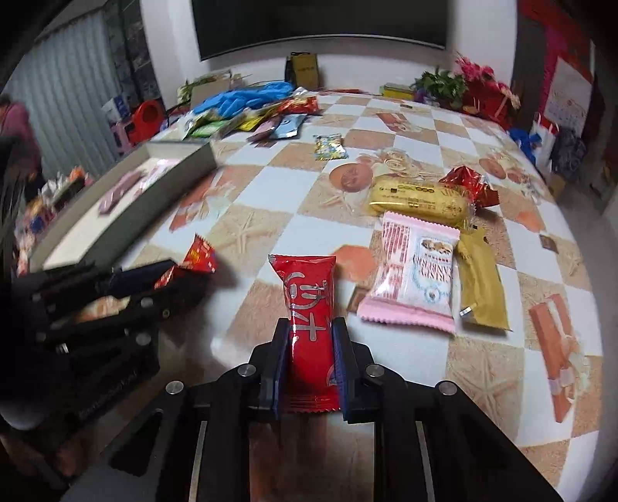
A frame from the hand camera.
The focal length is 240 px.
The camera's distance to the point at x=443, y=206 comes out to 152 millimeters.
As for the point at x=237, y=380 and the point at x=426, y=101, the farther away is the point at x=426, y=101.
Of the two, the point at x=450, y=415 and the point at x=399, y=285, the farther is the point at x=399, y=285.
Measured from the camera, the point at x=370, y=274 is 147 millimeters away.
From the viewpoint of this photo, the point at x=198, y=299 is 141 millimeters away.
